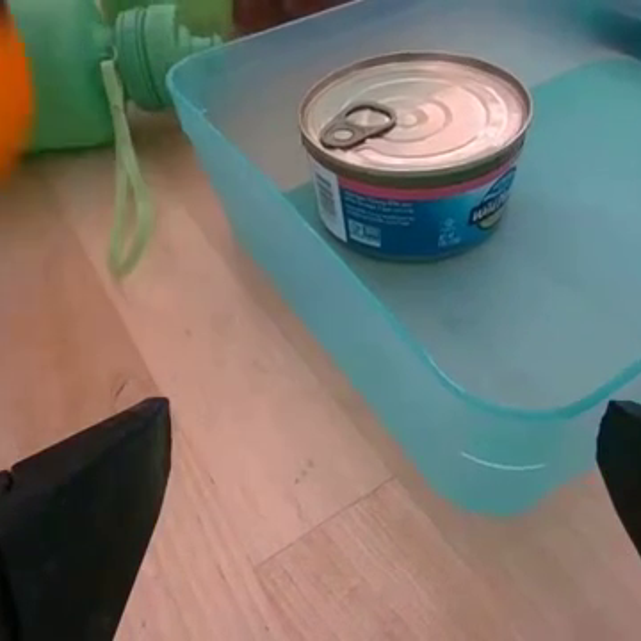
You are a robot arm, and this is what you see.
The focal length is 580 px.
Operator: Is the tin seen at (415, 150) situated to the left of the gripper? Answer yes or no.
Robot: No.
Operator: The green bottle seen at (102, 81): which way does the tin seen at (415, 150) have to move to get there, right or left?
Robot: left
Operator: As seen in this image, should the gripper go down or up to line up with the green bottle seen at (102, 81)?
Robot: up
